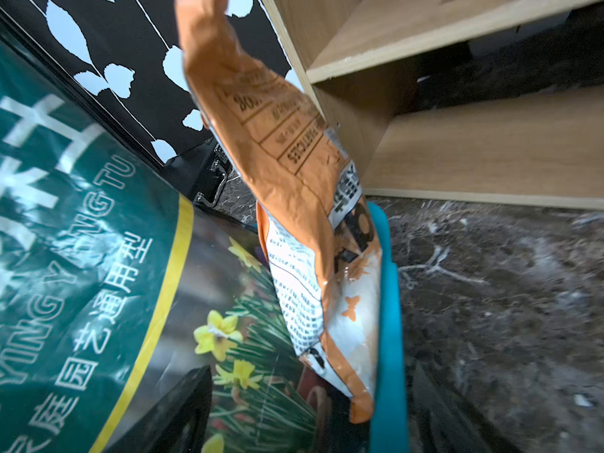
**Could you check which is nearer to the camera, point column 34, row 319 or point column 133, row 50?**
point column 34, row 319

**Please report the distance between the lens and point column 50, row 254. Answer in cm. No need to be exact. Leave out the unit.**
10

**From this vantage point, how far off is point column 485, row 224, in cm? No need to be exact. Leave out the unit.**
25

**What's the z-distance of point column 397, row 324 from the camera, in cm? No need to be exact. Leave out the unit.**
14

**Estimate the distance that separates point column 63, row 275 and point column 50, row 254. Answer in cm. No need to be exact. Leave out the unit.**
1

**Need to know if point column 572, row 84 is further from the camera than point column 63, row 275. Answer yes or no.**
yes

